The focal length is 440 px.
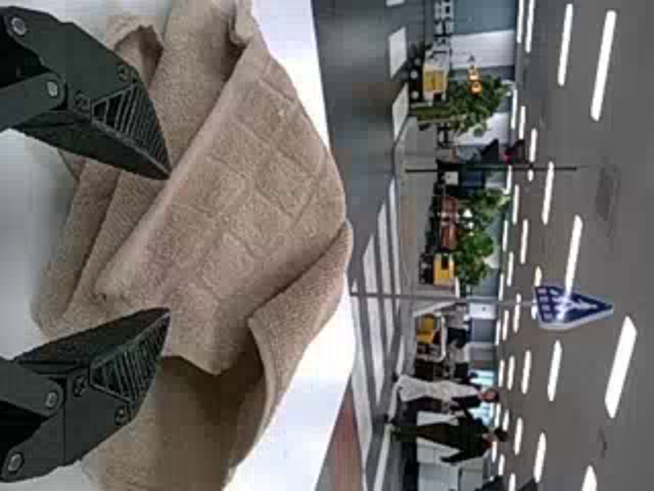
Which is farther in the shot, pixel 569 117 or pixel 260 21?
pixel 569 117

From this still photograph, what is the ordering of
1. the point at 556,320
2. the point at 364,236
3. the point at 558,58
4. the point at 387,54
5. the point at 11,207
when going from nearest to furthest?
the point at 11,207
the point at 556,320
the point at 364,236
the point at 387,54
the point at 558,58

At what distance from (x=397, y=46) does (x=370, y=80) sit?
88.85 inches

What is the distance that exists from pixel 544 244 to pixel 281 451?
928.6 centimetres

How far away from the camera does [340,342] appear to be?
2.405 ft

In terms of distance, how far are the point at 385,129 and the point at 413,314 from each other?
3499 millimetres

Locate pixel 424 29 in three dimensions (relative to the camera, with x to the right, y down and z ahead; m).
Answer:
(2.349, -5.223, 10.635)

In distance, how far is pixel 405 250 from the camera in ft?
25.476

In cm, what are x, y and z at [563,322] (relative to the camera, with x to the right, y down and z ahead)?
(158.8, 51.6, 296.3)

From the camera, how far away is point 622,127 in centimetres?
480.2

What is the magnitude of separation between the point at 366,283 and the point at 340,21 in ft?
8.638

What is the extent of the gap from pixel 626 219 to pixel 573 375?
107.74 inches

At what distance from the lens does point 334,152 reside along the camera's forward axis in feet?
11.874

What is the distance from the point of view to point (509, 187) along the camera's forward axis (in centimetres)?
1274.5

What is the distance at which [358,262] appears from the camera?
15.005ft

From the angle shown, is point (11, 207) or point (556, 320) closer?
point (11, 207)

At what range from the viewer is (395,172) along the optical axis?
21.793ft

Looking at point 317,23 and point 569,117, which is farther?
point 569,117

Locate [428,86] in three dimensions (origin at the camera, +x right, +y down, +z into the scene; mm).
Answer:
(1884, -2954, 8213)

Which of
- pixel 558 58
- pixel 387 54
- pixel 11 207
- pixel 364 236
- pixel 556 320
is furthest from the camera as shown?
pixel 558 58

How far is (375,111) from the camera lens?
17.035 ft

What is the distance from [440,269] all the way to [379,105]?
15.039ft

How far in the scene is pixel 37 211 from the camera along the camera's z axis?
0.690ft
